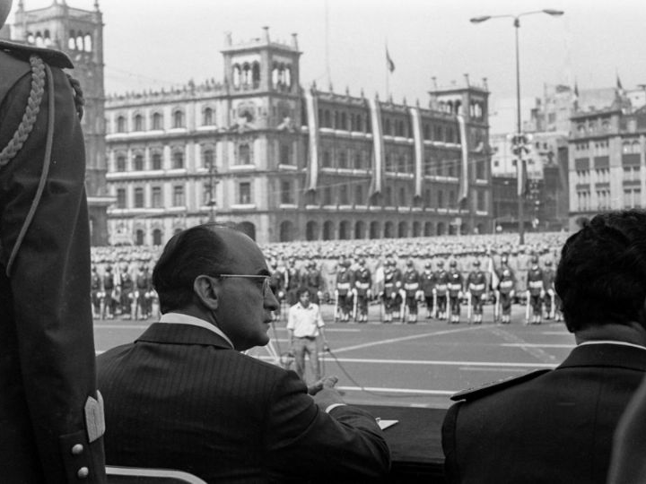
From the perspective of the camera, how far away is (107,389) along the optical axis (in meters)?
2.60

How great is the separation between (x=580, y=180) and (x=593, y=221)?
77.4 metres

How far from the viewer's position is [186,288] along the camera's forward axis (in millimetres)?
2859

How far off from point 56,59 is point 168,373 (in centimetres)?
88

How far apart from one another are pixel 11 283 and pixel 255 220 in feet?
237

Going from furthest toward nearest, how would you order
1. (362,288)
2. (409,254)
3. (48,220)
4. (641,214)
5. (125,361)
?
1. (409,254)
2. (362,288)
3. (125,361)
4. (641,214)
5. (48,220)

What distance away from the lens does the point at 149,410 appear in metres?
2.55

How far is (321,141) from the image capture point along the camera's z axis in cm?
7725

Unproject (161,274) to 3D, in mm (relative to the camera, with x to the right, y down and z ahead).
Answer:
(-448, 91, 2930)

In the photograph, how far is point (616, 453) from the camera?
112 cm

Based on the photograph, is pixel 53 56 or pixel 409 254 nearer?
pixel 53 56

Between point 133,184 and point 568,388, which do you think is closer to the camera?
point 568,388

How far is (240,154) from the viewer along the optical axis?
245 feet

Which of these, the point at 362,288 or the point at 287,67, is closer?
the point at 362,288

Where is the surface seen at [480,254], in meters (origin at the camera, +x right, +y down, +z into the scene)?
(4.79, 0.37, 32.38)

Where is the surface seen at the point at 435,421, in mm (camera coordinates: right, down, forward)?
(321, 512, 3026)

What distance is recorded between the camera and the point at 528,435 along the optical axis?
85.8 inches

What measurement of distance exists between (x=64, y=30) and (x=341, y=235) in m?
25.9

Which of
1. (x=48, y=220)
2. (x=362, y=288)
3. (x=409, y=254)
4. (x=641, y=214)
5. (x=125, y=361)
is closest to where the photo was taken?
(x=48, y=220)

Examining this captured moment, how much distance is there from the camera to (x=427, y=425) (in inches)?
117

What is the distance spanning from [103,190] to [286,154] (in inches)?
515

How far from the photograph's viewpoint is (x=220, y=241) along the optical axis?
9.53 ft

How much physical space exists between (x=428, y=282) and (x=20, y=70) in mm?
23862
